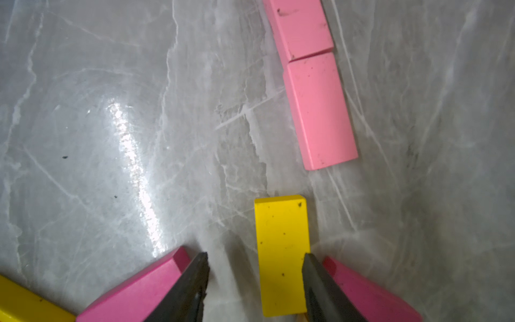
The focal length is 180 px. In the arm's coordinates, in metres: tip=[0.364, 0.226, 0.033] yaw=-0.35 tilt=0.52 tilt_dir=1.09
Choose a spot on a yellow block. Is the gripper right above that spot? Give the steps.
Yellow block: at (281, 237)
Going straight down, the gripper lands at: (255, 257)
Error right in the picture ≈ 0.015 m
Error up in the picture ≈ 0.011 m
Picture right, in the arm's axes = (cos(yaw), sin(yaw)) = (cos(-0.35), sin(-0.35)) = (0.939, -0.343)
Picture up, in the arm's axes = (-sin(yaw), cos(yaw)) = (0.343, 0.939)
Move = error right × picture right + error up × picture up = 0.015 × (0.939, -0.343) + 0.011 × (0.343, 0.939) = (0.018, 0.005) m
New position = tip + move = (0.364, 0.226) + (0.018, 0.005) = (0.382, 0.231) m
Distance to move = √(0.018² + 0.005²) = 0.019 m
Lined up (within 0.02 m)? 0.019 < 0.02, so yes
